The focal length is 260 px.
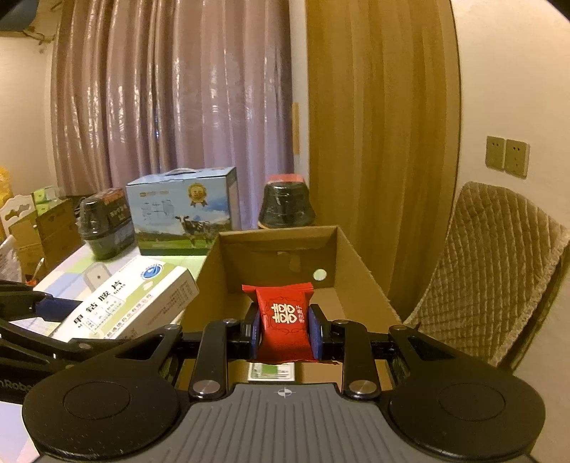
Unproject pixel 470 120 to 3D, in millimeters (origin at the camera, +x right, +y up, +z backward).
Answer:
(579, 389, -613)

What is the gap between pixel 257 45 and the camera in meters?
1.200

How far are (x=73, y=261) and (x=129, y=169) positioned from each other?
107.8 centimetres

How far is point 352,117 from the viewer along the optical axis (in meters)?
0.669

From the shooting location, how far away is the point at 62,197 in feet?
3.951

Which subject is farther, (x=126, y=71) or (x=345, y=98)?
(x=126, y=71)

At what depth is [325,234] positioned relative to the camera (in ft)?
1.508

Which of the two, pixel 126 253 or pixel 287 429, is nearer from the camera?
pixel 287 429

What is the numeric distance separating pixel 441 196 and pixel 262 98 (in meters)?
1.088

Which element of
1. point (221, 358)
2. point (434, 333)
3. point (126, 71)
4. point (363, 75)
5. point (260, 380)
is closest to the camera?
point (221, 358)

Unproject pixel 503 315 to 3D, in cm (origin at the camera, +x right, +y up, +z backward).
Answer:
(50.5, -16.1, -44.3)

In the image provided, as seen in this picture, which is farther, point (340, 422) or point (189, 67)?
point (189, 67)

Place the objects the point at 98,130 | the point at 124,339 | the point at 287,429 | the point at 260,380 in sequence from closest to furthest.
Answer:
the point at 287,429
the point at 124,339
the point at 260,380
the point at 98,130

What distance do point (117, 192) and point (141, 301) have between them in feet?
2.163

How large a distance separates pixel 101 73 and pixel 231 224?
1640 mm

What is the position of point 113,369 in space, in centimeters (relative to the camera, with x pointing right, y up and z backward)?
(-4.6, -3.3, -5.5)

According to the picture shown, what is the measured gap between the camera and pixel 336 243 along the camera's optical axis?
46.8 centimetres

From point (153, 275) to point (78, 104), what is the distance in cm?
201.8

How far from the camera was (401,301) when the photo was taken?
3.095 ft

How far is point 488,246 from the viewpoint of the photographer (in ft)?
1.757

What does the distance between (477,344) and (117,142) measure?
2023 mm

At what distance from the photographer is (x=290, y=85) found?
130.7 centimetres

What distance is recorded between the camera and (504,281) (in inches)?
18.17
